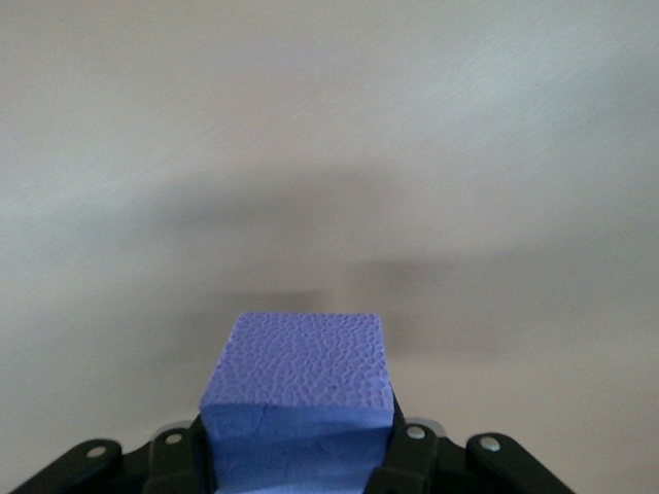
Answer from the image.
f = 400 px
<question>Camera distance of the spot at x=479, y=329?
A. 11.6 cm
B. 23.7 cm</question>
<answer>B.</answer>
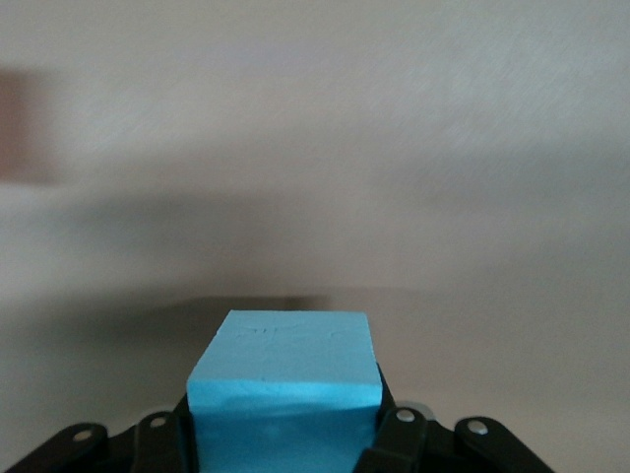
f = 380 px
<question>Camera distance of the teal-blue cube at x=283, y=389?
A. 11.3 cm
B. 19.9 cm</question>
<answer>A.</answer>
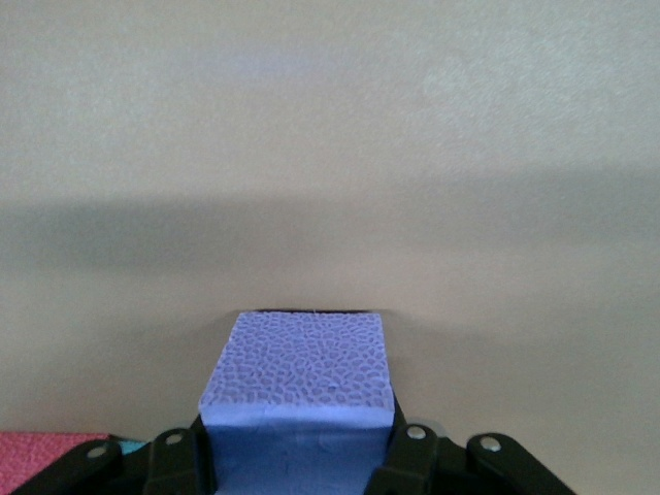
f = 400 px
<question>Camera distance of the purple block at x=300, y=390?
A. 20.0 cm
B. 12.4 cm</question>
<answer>B.</answer>
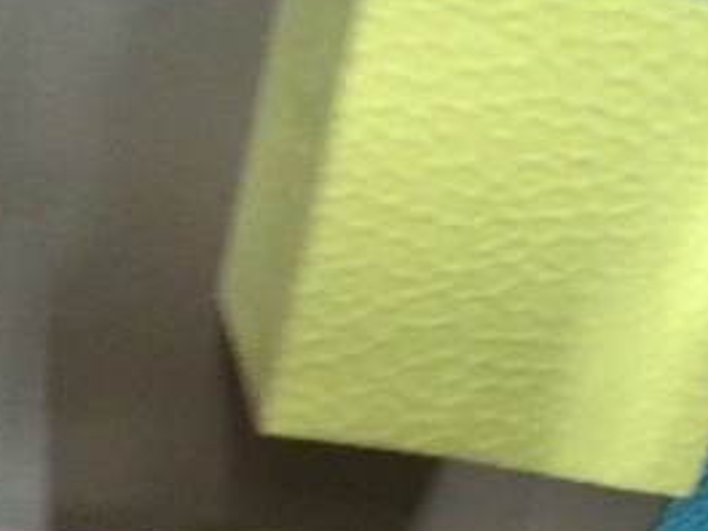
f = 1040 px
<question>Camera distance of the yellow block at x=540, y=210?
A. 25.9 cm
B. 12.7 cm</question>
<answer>B.</answer>
